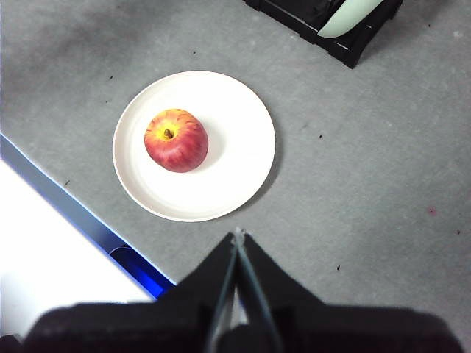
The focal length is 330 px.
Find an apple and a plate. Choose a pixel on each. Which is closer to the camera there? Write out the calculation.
Apple: pixel (175, 137), depth ≈ 36.9 cm
Plate: pixel (207, 193), depth ≈ 40.8 cm
Comparison: 36.9 < 40.8
Closer: apple
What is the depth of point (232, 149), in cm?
42.8
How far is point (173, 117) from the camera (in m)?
0.377
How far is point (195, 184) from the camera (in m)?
0.413
